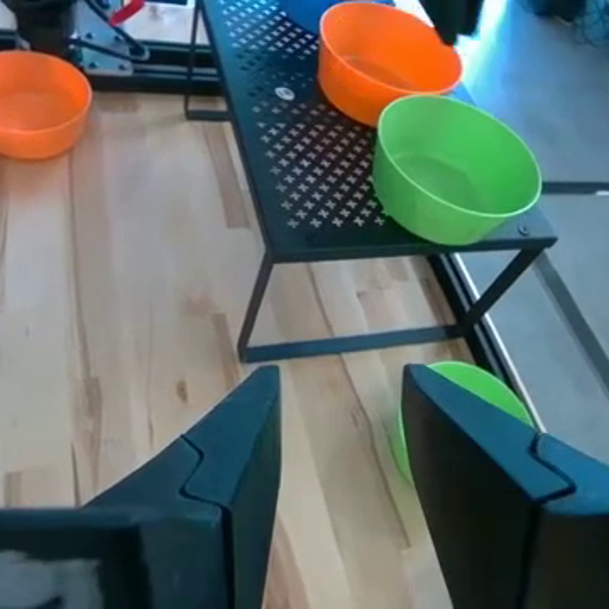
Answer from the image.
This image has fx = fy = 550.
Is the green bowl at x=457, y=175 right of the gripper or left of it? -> Right.
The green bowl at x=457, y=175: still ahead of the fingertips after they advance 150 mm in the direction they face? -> Yep.
